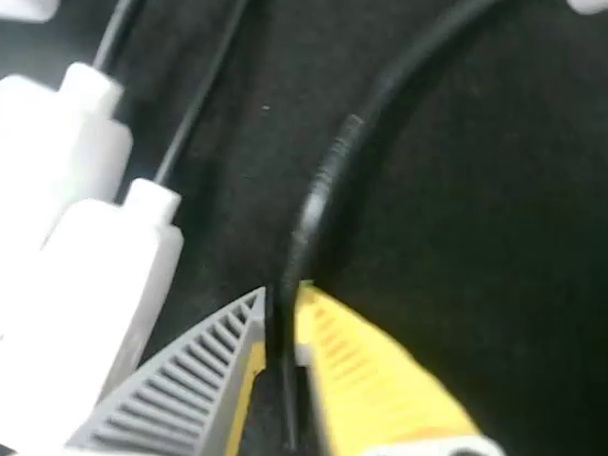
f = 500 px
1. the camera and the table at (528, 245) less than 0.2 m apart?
Yep
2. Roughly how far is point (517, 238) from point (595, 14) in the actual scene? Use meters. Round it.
About 0.05 m
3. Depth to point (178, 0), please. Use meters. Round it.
About 0.12 m
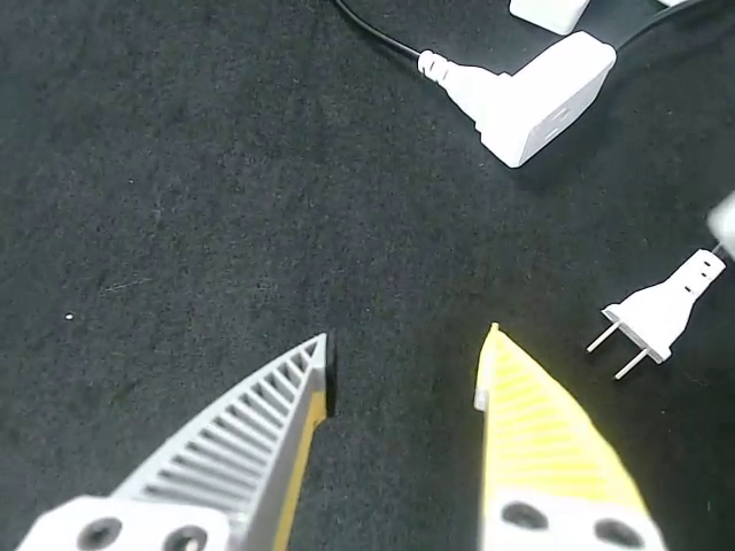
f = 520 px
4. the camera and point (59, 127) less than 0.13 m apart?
Nope
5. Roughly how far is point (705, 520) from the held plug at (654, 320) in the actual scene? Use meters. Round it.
About 0.07 m
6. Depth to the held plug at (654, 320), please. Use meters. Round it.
About 0.17 m
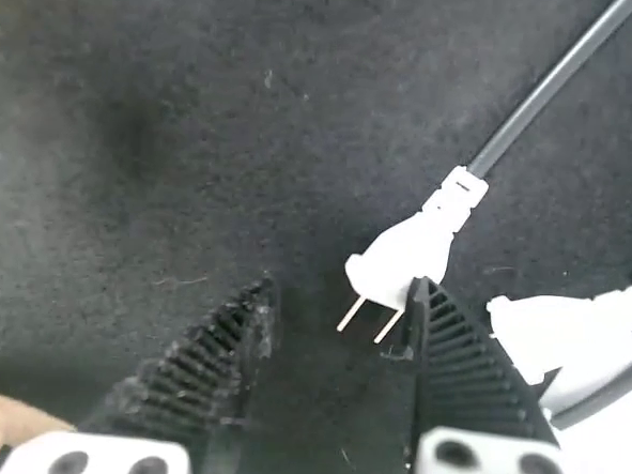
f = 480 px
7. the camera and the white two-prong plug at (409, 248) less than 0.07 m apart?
Nope
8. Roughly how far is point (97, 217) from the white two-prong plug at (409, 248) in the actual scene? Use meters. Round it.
About 0.08 m
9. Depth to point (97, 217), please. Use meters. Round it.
About 0.13 m
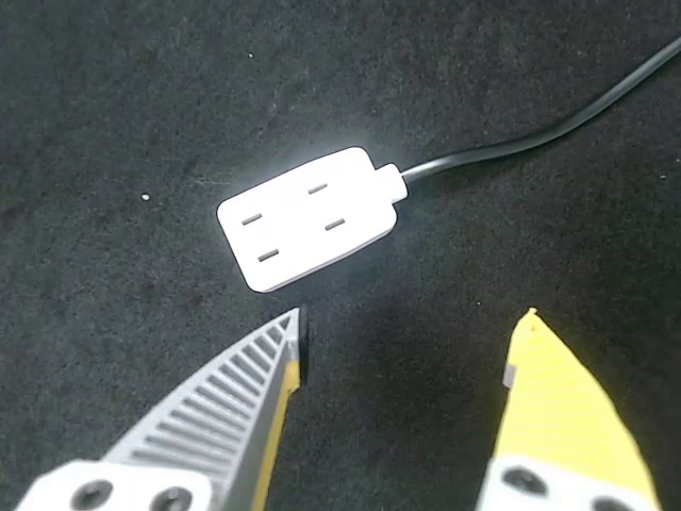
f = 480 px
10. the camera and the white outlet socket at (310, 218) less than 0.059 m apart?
Nope
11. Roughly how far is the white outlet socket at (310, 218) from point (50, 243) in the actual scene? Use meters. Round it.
About 0.09 m
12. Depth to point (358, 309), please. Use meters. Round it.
About 0.16 m
